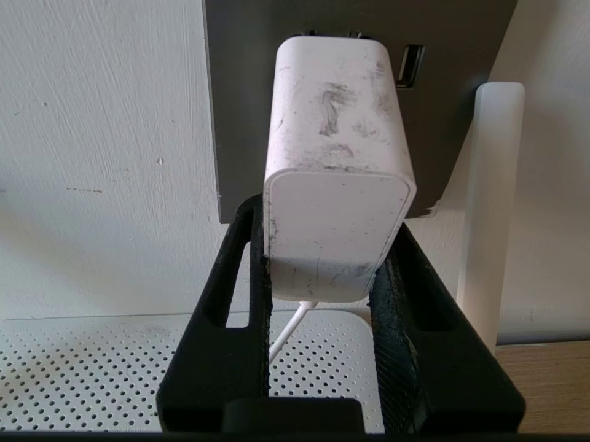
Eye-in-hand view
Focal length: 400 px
- What is the distance between the camera and the spot at pixel (x=8, y=406)? No need to be exact. Don't use digits.
- Seventeen centimetres.
- What is the distance between the camera and the spot at pixel (x=418, y=17)? No need to be exact. Don't use digits.
- Twelve centimetres.
- What is the distance between the camera and the spot at pixel (x=41, y=285)? No need to be exact. Don't use digits.
- Nineteen centimetres.
- What is the distance between the camera and the spot at pixel (x=70, y=237)? No need to be exact. Don't use digits.
- Seventeen centimetres.
